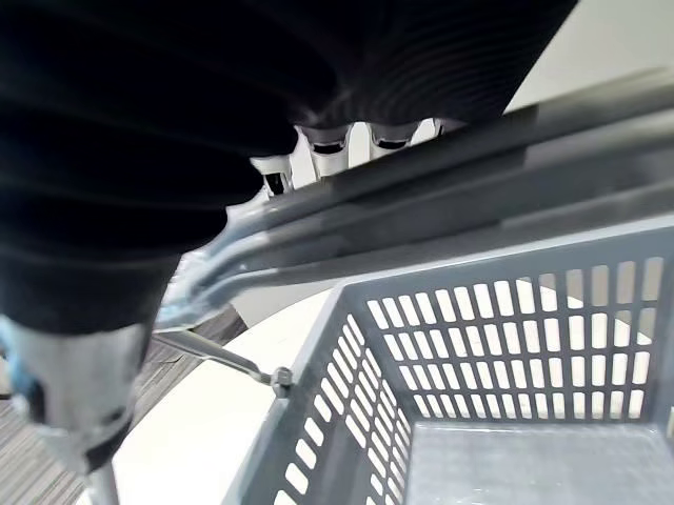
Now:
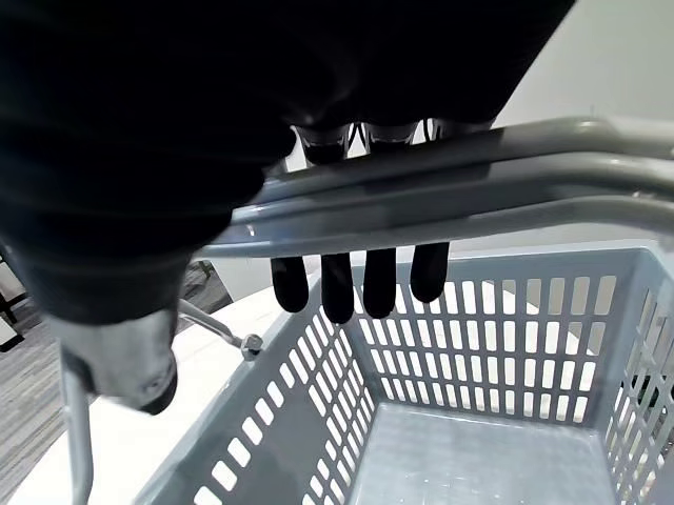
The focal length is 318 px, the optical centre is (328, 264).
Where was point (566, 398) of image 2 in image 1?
[619, 394]
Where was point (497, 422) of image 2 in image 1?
[548, 429]
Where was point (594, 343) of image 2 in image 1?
[645, 331]
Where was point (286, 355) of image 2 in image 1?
[319, 385]
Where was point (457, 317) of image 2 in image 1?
[493, 320]
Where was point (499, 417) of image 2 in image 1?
[549, 423]
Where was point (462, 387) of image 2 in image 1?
[505, 395]
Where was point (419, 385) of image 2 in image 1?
[457, 399]
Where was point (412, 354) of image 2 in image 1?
[446, 366]
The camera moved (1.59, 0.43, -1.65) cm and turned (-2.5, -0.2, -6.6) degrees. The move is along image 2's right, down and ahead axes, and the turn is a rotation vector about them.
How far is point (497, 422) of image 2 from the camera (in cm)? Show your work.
In image 1: (548, 429)
Lens distortion: small
With the camera's turn undone = (548, 429) rotated by (2.5, 0.2, 6.6) degrees = (525, 436)
Disparity in x = 525 − 497 = 28 px
Pixels from centre = 525 − 328 = 197 px
Depth = (focal length × move right − pixels from centre × move ahead) / disparity = (318 × 1.59 − 197 × (-1.65)) / 28 = (505.62 − (-325.05)) / 28 = 830.67 / 28 = 29.7 cm
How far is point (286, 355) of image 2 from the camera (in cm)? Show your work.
In image 1: (319, 385)
Lens distortion: small
With the camera's turn undone = (319, 385) rotated by (2.5, 0.2, 6.6) degrees = (307, 368)
Disparity in x = 307 − 286 = 21 px
Pixels from centre = 307 − 328 = -21 px
Depth = (focal length × move right − pixels from centre × move ahead) / disparity = (318 × 1.59 − (-21) × (-1.65)) / 21 = (505.62 − 34.65) / 21 = 470.97 / 21 = 22.4 cm
